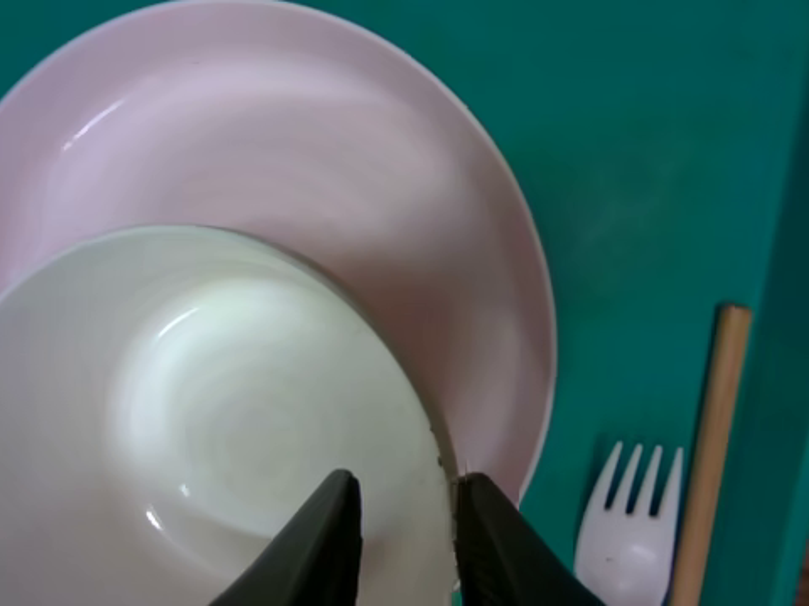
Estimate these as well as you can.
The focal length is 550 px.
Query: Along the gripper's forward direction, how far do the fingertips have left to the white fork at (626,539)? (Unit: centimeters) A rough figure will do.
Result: ~4cm.
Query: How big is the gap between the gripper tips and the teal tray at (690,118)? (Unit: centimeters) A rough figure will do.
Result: ~12cm.
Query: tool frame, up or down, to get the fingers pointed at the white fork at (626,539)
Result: Down.
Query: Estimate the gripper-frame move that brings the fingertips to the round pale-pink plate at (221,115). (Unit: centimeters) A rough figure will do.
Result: Left 6cm; up 5cm; forward 10cm.
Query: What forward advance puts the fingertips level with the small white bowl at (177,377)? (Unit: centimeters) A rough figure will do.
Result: ~7cm.
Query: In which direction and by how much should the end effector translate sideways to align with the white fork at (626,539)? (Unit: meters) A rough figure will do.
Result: Right 0.06m.
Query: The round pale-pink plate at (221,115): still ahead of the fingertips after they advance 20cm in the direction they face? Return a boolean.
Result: False
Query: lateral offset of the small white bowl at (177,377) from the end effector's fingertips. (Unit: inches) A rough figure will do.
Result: Left 3in.
